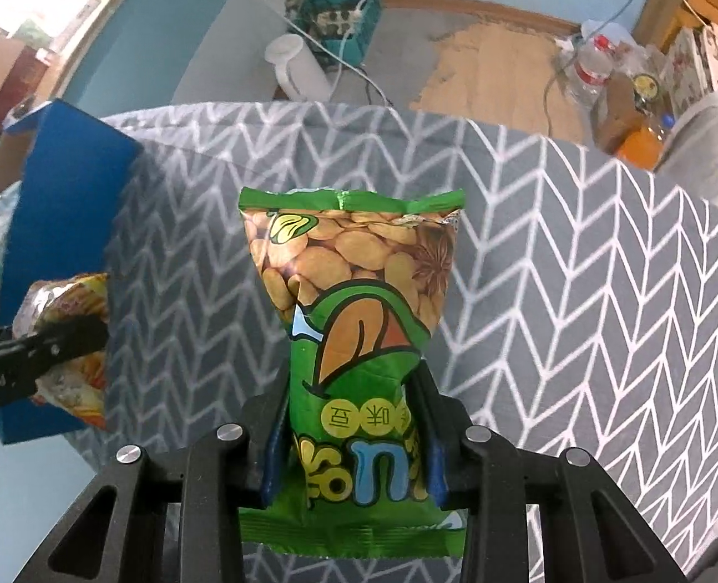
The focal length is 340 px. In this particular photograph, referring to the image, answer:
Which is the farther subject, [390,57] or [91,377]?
[390,57]

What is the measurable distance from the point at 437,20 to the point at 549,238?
1213 millimetres

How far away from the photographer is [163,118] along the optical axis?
25.7 centimetres

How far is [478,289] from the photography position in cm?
18.2

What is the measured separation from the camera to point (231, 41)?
717 mm

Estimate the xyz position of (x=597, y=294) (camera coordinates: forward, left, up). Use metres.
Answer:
(0.163, -0.138, -0.003)

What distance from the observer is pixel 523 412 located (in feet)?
0.56

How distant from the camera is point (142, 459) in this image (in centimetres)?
6.2

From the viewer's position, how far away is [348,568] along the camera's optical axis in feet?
0.60

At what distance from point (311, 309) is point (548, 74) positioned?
1.19 meters

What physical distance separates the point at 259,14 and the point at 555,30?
100.4 centimetres

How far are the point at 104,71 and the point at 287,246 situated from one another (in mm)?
716

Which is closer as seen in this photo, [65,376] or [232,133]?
[65,376]

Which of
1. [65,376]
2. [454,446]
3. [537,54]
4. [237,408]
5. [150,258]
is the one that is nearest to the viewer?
[454,446]

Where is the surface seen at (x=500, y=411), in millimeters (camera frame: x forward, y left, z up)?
(173, -79, -68)

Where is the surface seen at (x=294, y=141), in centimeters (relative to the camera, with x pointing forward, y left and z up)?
(21.7, 4.4, 10.3)

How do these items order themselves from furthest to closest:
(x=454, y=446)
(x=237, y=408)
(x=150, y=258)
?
(x=150, y=258) → (x=237, y=408) → (x=454, y=446)

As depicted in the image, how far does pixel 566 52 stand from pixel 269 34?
3.250 feet

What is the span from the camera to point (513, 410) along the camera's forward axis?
0.561ft

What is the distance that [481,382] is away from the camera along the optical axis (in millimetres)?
177

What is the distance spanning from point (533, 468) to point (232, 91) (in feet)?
3.42

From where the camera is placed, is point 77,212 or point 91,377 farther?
point 77,212

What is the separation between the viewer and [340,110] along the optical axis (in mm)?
210
